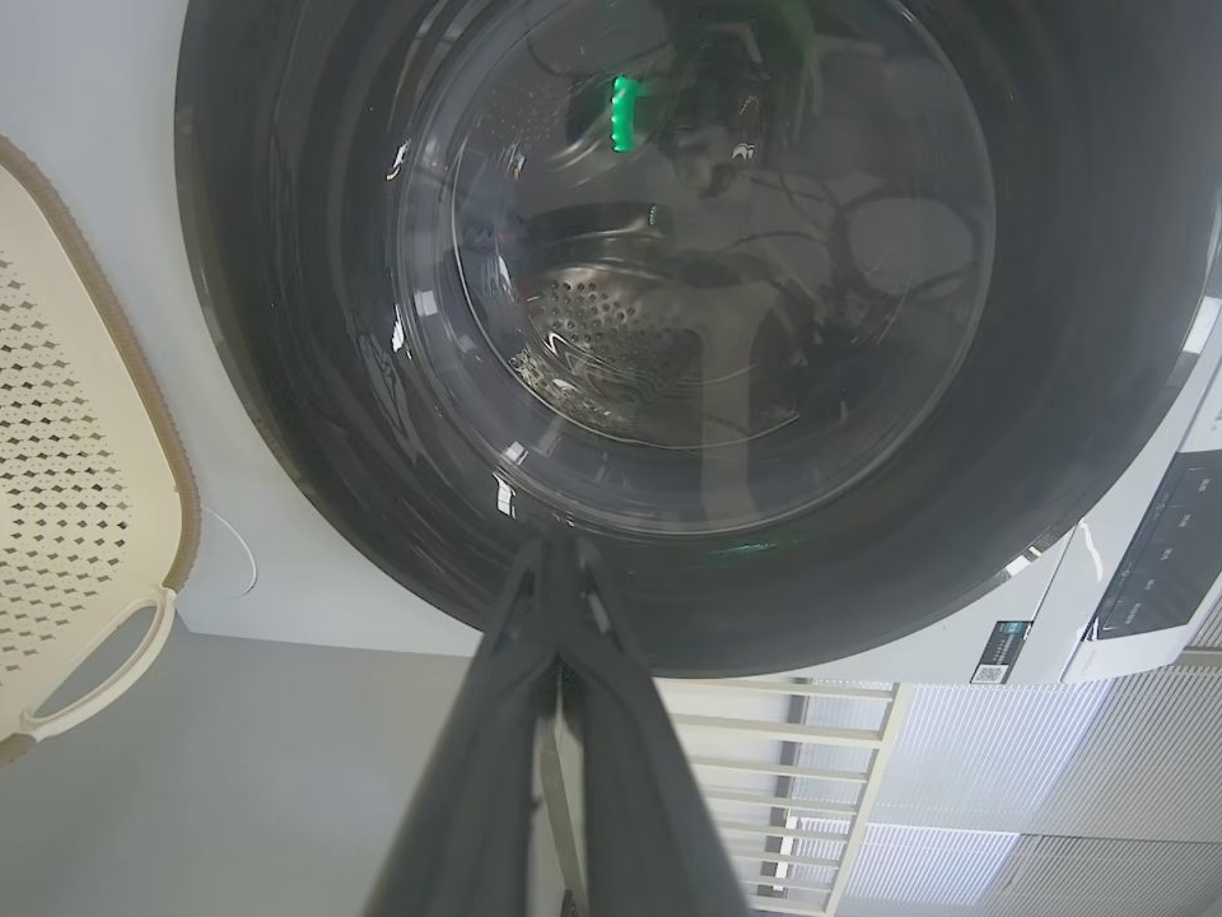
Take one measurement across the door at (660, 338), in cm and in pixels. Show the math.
Real size ~ 44.0 cm
Endpoints: (219, 338), (1184, 338)
Size in the image = 1184 - 219 = 965 px
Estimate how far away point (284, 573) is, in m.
0.47
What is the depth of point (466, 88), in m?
0.29
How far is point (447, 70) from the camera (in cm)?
28.7
